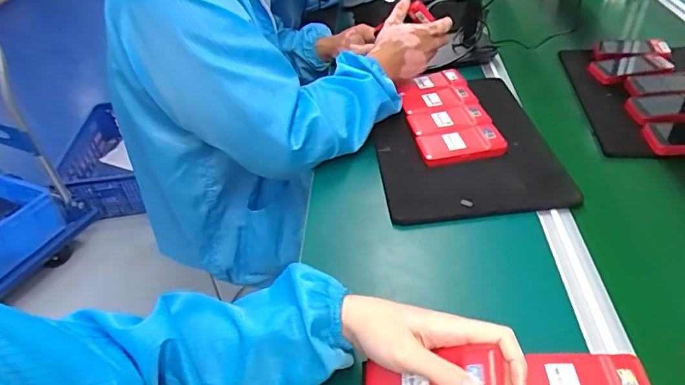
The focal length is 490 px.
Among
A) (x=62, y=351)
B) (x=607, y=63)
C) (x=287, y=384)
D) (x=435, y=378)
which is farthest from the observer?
(x=607, y=63)

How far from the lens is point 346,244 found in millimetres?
619

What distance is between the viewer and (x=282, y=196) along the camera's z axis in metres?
0.895

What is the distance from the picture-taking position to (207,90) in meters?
0.675

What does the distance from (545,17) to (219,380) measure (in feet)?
6.282

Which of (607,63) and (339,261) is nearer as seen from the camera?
(339,261)

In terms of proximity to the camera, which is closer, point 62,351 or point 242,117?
point 62,351

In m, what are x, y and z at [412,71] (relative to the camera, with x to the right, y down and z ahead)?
(0.117, -0.203, 0.821)

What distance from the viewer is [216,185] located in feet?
2.813

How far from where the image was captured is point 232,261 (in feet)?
3.069

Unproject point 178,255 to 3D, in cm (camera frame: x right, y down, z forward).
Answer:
(-33.4, 12.8, 99.4)

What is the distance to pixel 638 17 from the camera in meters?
1.289

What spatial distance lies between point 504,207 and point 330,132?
10.23 inches

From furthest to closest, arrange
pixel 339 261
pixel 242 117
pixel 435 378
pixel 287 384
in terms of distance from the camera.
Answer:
pixel 242 117, pixel 339 261, pixel 287 384, pixel 435 378

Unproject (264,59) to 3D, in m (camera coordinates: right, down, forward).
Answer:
(-0.108, -0.185, 0.682)

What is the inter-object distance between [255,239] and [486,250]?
47.3cm

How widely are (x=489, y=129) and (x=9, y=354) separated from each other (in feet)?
2.102

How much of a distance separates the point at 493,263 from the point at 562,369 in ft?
0.622

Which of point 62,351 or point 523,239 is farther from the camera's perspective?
point 523,239

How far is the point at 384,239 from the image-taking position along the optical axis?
24.28 inches

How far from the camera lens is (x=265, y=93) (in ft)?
2.164

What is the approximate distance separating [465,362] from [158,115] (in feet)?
1.966

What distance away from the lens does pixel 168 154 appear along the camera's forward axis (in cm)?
82.1
